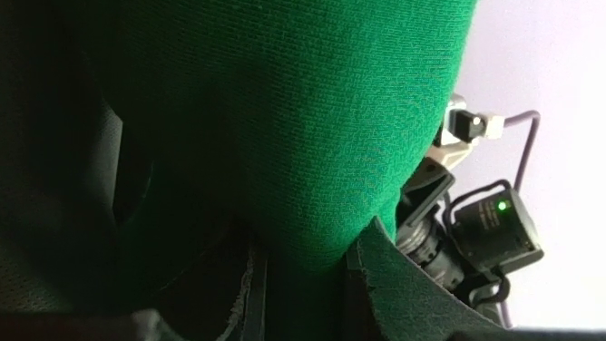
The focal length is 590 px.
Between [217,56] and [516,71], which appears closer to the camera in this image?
[217,56]

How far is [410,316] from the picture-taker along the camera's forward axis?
75mm

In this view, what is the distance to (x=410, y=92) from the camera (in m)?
0.103

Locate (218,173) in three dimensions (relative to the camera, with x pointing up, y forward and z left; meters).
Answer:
(0.000, 0.109, 0.016)

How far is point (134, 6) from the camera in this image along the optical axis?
9.4 centimetres

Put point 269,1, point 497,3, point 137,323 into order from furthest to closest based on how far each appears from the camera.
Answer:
point 497,3 > point 269,1 > point 137,323

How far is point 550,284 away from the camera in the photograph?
1.110m

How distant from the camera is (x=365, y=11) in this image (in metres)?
0.091

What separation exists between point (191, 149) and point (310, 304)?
38 millimetres

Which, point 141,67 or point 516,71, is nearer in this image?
point 141,67

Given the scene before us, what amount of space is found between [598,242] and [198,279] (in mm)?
1148

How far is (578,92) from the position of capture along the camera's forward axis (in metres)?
1.031

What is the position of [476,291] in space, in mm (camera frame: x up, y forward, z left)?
(-105, 520, -152)

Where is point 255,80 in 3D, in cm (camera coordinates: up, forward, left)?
(1.5, 9.4, 0.8)

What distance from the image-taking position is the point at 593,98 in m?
1.030

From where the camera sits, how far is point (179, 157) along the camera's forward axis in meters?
0.111

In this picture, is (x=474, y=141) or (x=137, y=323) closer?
(x=137, y=323)

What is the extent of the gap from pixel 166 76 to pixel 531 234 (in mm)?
440

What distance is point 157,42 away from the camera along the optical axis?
0.095 metres

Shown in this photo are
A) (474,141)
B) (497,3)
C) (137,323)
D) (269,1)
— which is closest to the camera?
(137,323)

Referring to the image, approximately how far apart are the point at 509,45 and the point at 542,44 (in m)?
0.056

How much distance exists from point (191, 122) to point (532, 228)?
43.6 centimetres

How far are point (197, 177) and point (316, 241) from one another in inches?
1.01
